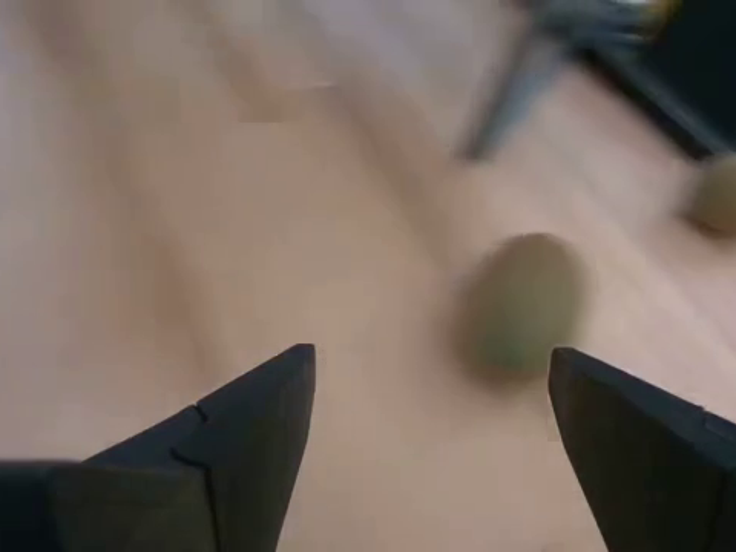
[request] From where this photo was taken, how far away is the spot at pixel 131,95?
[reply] approx. 26.5 cm
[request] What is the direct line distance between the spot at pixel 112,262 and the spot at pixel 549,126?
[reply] approx. 29.6 cm
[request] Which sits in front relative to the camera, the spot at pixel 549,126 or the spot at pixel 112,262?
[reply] the spot at pixel 112,262
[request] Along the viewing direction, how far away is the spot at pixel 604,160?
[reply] approx. 34.8 cm
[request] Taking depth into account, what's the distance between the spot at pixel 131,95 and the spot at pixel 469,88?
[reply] approx. 22.1 cm
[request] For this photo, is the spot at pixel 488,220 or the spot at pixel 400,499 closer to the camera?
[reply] the spot at pixel 400,499
